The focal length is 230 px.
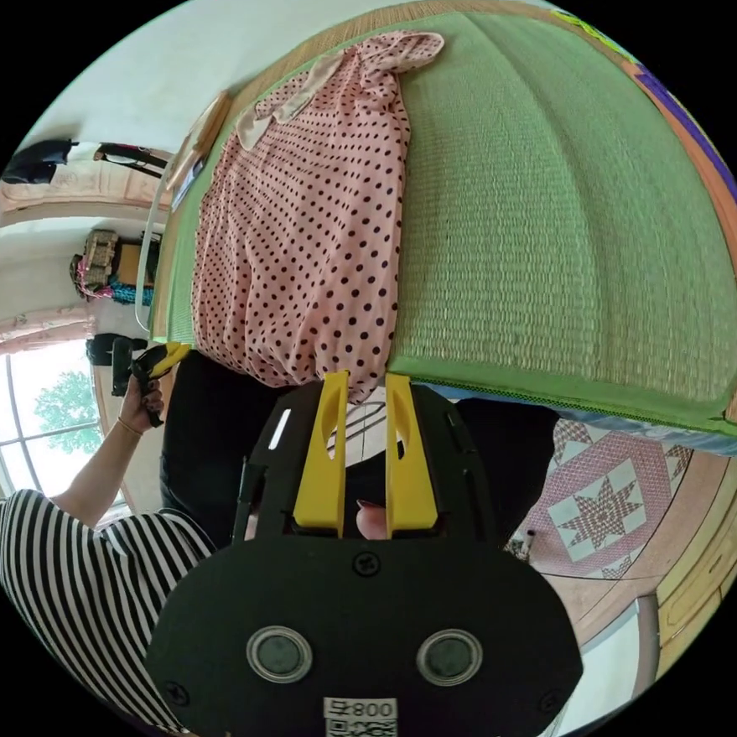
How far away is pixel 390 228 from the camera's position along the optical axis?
6.41 inches

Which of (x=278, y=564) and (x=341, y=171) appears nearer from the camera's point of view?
(x=278, y=564)

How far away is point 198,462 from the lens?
0.309 metres

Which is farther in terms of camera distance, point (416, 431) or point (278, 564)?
point (416, 431)

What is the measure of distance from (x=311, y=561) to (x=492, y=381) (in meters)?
0.137

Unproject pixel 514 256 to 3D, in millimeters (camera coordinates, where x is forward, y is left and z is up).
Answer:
(125, -94, 73)

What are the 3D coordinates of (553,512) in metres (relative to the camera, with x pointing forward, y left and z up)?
(0.497, -0.572, -0.427)

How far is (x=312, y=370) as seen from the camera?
21.6cm

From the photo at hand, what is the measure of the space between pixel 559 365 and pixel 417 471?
0.114 meters

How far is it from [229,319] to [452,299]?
27.7 cm

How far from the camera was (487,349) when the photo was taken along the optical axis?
0.139m

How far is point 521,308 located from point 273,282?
0.239 metres

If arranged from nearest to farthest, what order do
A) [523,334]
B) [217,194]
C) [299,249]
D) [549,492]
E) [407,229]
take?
1. [523,334]
2. [407,229]
3. [299,249]
4. [217,194]
5. [549,492]

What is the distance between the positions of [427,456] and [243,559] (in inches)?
2.52

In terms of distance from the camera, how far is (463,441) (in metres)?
0.081

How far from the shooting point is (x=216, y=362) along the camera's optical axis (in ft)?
1.227

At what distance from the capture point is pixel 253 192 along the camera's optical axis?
281 millimetres

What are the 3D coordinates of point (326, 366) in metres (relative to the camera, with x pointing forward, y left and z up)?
(0.197, 0.035, 0.002)

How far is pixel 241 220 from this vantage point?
27.8 cm

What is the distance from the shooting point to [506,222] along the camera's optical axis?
0.410ft

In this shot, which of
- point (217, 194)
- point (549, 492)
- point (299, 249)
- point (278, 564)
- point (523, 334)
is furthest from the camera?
point (549, 492)

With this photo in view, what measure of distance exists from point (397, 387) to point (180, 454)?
0.413 metres

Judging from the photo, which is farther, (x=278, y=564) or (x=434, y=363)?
(x=434, y=363)
